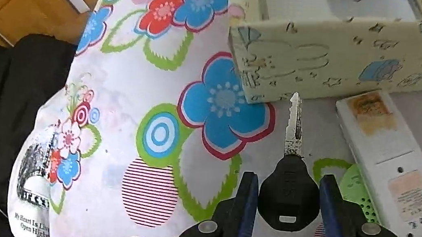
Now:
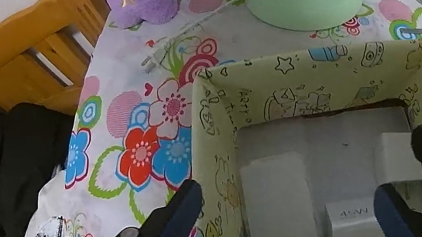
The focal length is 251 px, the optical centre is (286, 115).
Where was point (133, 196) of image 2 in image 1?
[149, 43]
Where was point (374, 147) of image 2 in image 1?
[383, 5]
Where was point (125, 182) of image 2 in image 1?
[142, 34]
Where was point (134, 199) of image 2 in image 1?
[149, 45]
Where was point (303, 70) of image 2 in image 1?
out of view
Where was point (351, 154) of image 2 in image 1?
[363, 7]
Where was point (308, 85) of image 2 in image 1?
out of view
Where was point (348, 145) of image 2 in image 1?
[360, 1]
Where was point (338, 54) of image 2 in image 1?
out of view
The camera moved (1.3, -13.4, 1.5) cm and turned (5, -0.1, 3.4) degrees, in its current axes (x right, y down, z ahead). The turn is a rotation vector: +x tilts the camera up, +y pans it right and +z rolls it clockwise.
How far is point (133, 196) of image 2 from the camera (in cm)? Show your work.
In image 1: (149, 43)
Lens distortion: too large to triangulate
Depth by eye ~ 22.3 cm
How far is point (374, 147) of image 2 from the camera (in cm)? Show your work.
In image 1: (383, 5)
Lens distortion: too large to triangulate
Depth by eye ~ 23.2 cm
